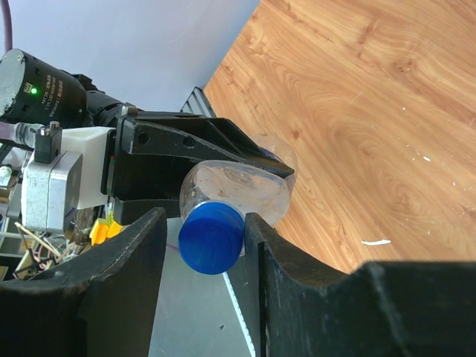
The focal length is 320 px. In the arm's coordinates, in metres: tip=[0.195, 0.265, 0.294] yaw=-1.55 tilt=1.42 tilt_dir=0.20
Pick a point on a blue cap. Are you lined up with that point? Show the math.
Blue cap: at (211, 238)
Where the gripper would land if it went straight down: (434, 275)
Offset right in the image ≈ 0.008 m, ignoring height (the point only appears left of the landing spot because of the viewpoint)
Offset up in the image ≈ -0.012 m, ignoring height (the point only appears above the landing spot because of the viewpoint)
Image right, in the arm's axes = (cos(yaw), sin(yaw)) = (cos(-1.55), sin(-1.55)) = (0.021, -1.000)
Image up, in the arm's axes = (-sin(yaw), cos(yaw)) = (1.000, 0.021)
Move = offset right * image right + offset up * image up = 0.008 * (0.021, -1.000) + (-0.012) * (1.000, 0.021) = (-0.012, -0.008) m
New position = tip + move = (0.195, 0.265) + (-0.012, -0.008) = (0.183, 0.257) m
Length of the move = sqrt((-0.012)^2 + (-0.008)^2) = 0.014 m
Lined up (within 0.02 m)? 0.014 < 0.02, so yes
